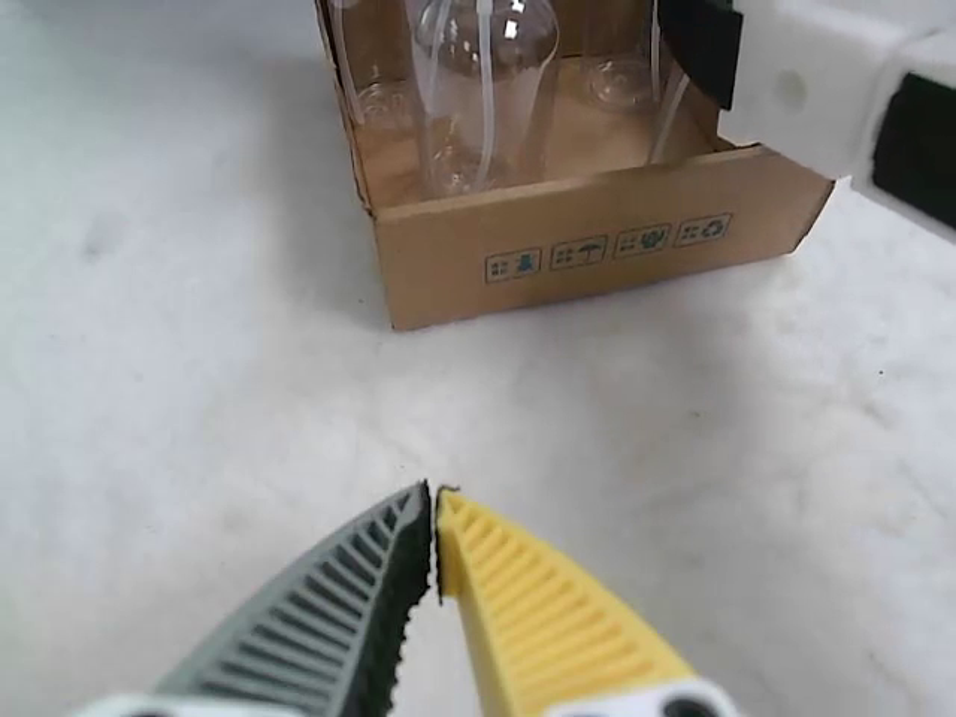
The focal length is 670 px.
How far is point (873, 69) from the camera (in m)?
0.135
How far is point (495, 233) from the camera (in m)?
0.222
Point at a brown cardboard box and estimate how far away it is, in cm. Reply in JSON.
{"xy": [608, 224], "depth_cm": 23.1}
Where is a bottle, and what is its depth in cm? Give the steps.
Position in the image: (622, 82)
Opposite edges: (583, 56), (657, 56)
Size in the image = 657 − 583 = 74 px
True size ≈ 4.0 cm
Distance = focal length × true size / size in the image = 670 × 4.0 / 74 = 36.2 cm
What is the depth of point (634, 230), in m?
0.236
